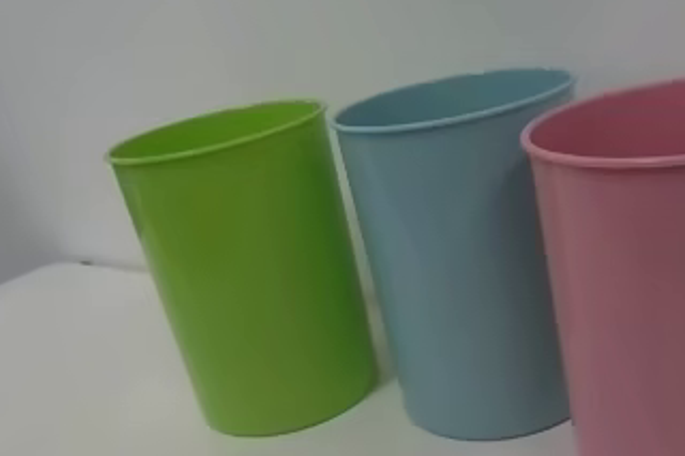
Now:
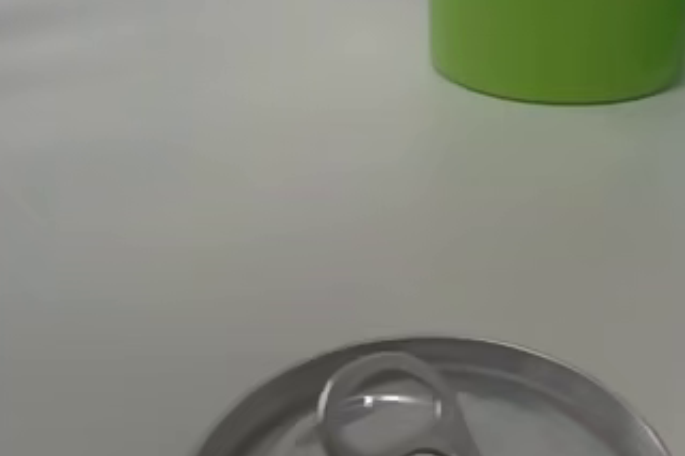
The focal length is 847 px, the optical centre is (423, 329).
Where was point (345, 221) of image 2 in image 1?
out of view
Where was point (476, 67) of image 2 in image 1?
[228, 419]
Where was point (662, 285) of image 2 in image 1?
out of view
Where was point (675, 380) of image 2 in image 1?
out of view
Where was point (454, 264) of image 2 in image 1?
out of view
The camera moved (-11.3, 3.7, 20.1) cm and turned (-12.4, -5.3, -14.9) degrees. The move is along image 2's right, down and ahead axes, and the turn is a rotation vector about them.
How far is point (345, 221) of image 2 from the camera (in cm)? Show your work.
Same point in image 1: out of view, so can't triangulate
Depth by eye ≈ 34.4 cm
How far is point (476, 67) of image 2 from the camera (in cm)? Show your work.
Same point in image 1: (228, 419)
Lens distortion: small
Without the rotation = (228, 419) rotated by (12.4, 5.3, 14.9) degrees = (315, 194)
Disparity in x = 315 − 476 = -161 px
Pixels from centre = 315 − 423 = -108 px
Depth = (focal length × move right − pixels from centre × move ahead) / disparity = (847 × (-11.3) − (-108) × 20.1) / (-161) = (-9571.1 − (-2170.8)) / (-161) = -7400.3 / (-161) = 46.0 cm
